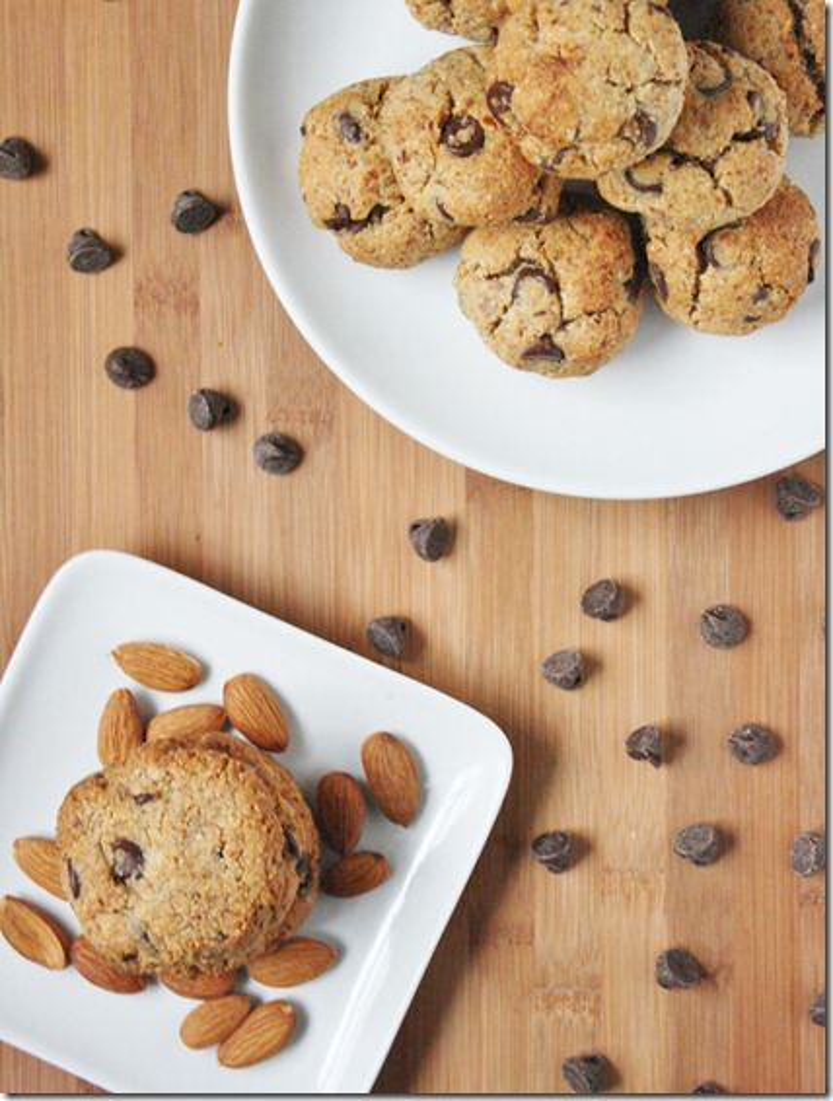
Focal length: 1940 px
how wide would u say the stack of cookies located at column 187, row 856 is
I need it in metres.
0.058

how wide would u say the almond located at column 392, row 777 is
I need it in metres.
0.012

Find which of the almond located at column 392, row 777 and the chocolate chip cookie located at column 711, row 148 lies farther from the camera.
almond

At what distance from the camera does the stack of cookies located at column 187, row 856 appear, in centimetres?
47.1

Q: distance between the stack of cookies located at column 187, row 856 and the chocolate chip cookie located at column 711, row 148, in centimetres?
20.7

